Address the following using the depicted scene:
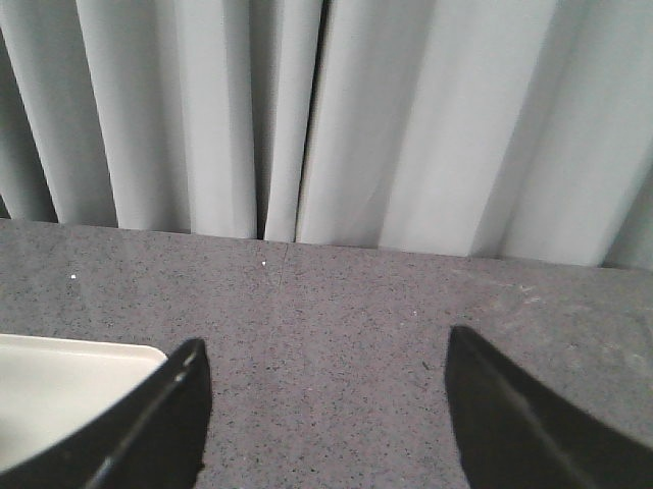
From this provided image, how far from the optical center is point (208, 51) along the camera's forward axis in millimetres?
528

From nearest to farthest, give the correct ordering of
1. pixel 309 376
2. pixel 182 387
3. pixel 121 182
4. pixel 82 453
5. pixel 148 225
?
pixel 82 453, pixel 182 387, pixel 309 376, pixel 121 182, pixel 148 225

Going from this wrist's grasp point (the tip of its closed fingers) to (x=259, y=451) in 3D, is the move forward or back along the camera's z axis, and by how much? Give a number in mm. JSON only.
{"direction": "forward", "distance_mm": 323}

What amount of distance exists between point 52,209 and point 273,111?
0.367 m

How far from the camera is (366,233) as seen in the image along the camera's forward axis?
0.709 m

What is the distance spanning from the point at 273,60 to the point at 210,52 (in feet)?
0.218

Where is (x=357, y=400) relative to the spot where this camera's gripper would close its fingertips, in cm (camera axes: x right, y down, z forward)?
(3.0, 13.1, 37.0)

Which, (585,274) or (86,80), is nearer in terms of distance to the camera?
(86,80)

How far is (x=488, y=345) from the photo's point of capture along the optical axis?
0.102 m

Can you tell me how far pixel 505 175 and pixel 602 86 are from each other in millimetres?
140

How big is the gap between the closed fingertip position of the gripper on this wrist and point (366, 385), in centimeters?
40.5

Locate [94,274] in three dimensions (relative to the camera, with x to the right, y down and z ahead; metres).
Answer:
(-0.274, 0.050, 0.606)

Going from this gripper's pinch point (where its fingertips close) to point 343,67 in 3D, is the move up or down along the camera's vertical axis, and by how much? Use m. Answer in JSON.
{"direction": "up", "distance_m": 0.207}

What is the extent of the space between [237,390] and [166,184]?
312 mm

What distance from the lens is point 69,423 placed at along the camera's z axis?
444 mm

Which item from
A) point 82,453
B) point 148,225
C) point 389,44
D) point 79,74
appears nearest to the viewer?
point 82,453

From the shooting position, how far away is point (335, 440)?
0.452m

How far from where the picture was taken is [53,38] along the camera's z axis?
561 millimetres

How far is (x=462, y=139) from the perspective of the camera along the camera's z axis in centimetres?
59.8

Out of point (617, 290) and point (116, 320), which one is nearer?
point (116, 320)

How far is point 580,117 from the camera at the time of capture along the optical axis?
59.6 cm

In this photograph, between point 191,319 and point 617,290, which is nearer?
point 191,319

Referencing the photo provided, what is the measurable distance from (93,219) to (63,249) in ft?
0.252

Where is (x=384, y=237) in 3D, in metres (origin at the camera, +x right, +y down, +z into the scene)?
(0.088, 0.007, 0.724)

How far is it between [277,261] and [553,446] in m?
0.585

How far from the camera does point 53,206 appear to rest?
0.710 metres

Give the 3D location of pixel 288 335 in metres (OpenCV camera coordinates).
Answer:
(-0.038, 0.112, 0.547)
